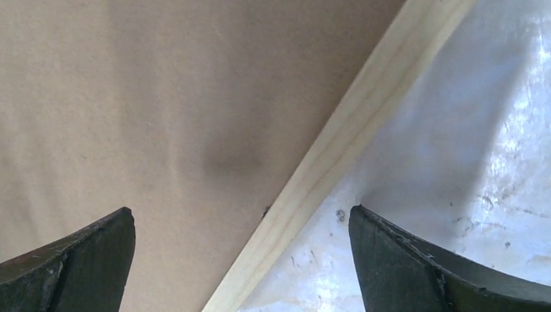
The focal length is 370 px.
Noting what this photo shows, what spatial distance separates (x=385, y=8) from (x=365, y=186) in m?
0.066

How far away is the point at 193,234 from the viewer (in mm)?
186

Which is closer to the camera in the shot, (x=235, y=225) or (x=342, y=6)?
(x=342, y=6)

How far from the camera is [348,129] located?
0.138 metres

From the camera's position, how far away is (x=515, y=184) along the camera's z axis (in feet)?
0.422

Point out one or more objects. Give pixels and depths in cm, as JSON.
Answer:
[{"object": "rail", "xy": [332, 161], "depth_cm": 14.5}]

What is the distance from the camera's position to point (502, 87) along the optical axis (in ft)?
0.387

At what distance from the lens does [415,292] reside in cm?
9.2

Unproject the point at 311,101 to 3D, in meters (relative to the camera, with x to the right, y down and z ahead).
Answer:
(0.013, -0.020, 0.138)

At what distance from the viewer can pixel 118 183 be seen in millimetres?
190

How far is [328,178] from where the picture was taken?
14.8cm

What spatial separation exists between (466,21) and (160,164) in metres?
0.135

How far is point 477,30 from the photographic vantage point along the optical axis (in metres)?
0.114

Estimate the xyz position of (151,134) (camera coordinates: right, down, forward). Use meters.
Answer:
(-0.059, -0.010, 0.169)

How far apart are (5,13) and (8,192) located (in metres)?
0.124

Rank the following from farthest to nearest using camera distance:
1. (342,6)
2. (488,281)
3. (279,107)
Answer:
(279,107) → (342,6) → (488,281)

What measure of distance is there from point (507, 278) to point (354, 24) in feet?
0.279

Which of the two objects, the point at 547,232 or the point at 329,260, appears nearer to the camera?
the point at 547,232
